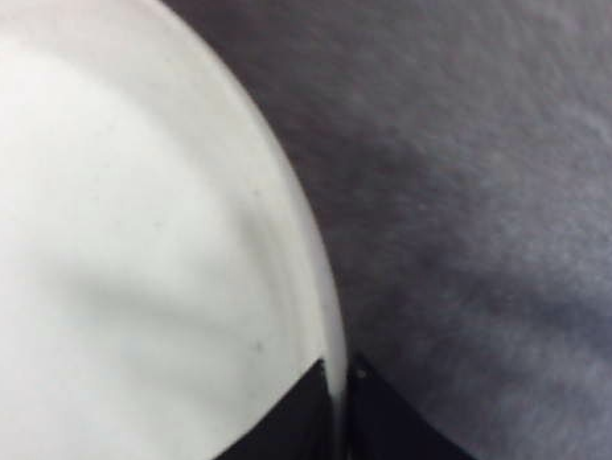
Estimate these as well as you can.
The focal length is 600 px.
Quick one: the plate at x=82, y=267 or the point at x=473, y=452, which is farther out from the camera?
the plate at x=82, y=267
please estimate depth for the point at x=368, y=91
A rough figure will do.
162 millimetres
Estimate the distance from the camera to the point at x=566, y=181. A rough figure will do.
142 millimetres
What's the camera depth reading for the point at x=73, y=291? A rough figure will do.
178 millimetres
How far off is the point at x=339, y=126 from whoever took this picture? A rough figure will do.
164 millimetres
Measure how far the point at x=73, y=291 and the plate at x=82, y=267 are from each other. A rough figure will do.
8 millimetres
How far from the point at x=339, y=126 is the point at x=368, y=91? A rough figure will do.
12 millimetres
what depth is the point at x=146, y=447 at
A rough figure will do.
171 millimetres
